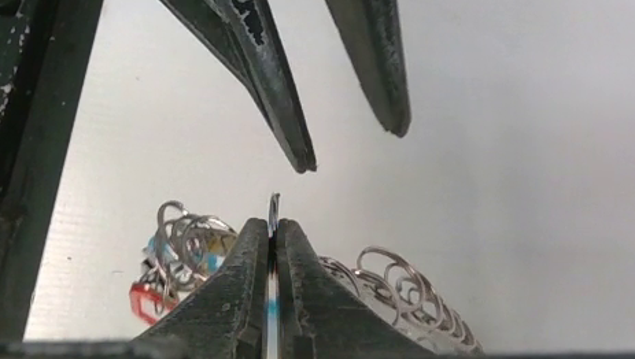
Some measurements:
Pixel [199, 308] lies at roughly 9 centimeters from the camera.
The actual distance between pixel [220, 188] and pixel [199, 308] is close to 24 centimeters.
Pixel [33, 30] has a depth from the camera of 35 centimeters.
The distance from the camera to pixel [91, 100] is 34 centimeters.
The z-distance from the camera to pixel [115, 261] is 31 centimeters.
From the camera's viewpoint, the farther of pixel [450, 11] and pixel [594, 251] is pixel [450, 11].
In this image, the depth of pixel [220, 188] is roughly 33 centimeters.
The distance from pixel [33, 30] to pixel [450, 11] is 27 centimeters.
